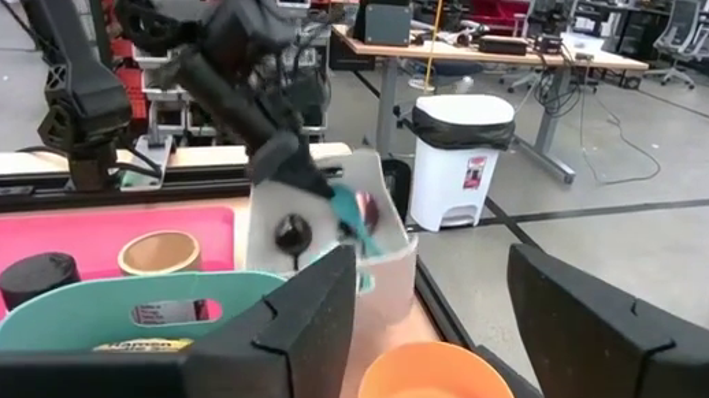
Prompt: Using depth, how far is pixel (216, 3) from pixel (208, 286)?
Response: 0.8 feet.

Prompt: What's the camera's distance to pixel (208, 286)?
Response: 1.1 feet.

Prompt: Find the distance between pixel (216, 3) and the camera.
Response: 1.3 feet.

Prompt: How much more remote from the camera is pixel (672, 222) than pixel (589, 298)?
Response: 7.8 feet.

Prompt: What distance is pixel (567, 155) from the camera at?
Response: 10.5 feet.

Prompt: Estimate the camera's range to pixel (351, 99).
Response: 12.3 feet.

Prompt: For this image, determine the depth of pixel (357, 110).
Response: 11.6 feet.

Prompt: Distance of pixel (357, 110) relative to pixel (567, 155)?
Response: 5.4 feet.

